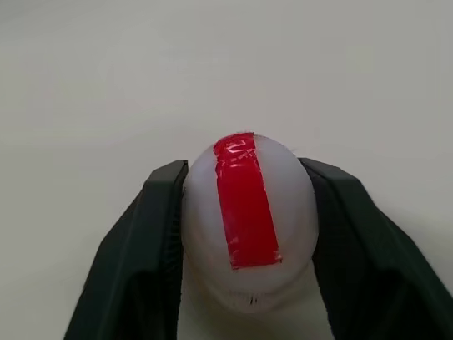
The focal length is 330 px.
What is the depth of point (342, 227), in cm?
6.7
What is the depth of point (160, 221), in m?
0.07
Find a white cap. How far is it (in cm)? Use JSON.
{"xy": [250, 215], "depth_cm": 7.1}
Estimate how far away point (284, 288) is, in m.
0.08
